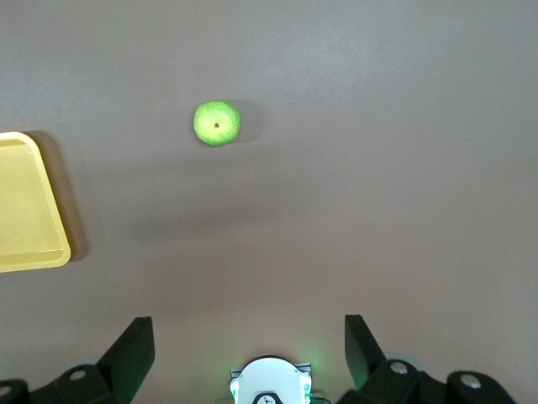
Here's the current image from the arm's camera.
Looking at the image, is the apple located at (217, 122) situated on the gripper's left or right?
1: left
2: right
1

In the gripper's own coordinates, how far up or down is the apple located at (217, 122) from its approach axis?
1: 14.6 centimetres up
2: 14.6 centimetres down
1

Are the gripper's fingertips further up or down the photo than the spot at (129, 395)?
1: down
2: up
2

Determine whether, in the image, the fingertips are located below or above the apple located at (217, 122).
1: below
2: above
1

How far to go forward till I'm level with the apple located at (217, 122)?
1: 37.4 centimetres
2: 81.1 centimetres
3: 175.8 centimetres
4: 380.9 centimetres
1

